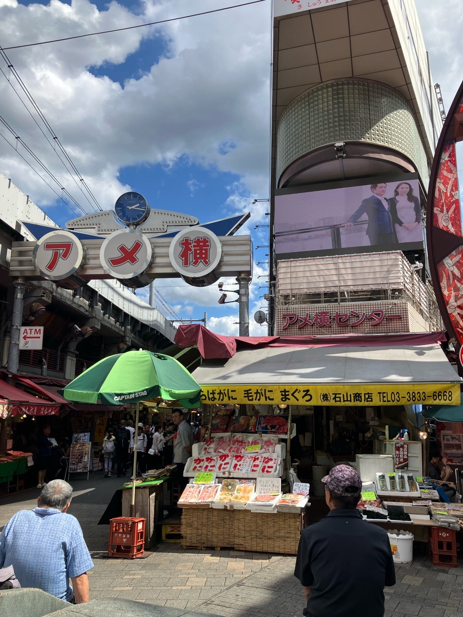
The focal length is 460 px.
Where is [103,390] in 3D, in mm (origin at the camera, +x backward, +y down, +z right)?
(-6723, 1215, -1884)

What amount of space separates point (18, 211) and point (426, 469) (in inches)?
566

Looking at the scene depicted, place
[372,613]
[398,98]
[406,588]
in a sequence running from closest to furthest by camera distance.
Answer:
[372,613] < [406,588] < [398,98]

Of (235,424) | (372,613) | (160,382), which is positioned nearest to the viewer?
(372,613)

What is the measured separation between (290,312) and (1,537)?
9757 mm

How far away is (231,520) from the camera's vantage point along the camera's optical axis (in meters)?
7.09

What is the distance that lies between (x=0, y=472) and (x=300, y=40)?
17.2 metres

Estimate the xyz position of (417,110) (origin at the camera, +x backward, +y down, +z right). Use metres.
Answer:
(-20.23, -8.79, 8.24)

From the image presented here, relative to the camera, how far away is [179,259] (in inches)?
583

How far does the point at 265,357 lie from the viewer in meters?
9.73

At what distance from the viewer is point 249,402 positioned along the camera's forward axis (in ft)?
26.7

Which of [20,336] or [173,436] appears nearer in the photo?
[173,436]

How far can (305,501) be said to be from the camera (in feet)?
22.9

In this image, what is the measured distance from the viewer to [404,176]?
1772cm

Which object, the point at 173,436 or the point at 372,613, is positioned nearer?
the point at 372,613

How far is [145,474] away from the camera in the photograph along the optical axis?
28.8 feet

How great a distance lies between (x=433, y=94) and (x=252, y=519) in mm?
32230

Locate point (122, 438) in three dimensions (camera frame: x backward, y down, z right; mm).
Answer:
(-14852, 4247, -3535)

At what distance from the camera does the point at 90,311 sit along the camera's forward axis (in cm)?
2025

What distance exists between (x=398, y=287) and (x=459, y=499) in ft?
17.9

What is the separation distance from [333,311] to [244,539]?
261 inches

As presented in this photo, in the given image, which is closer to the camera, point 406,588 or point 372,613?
point 372,613

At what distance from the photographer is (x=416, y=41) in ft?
76.2
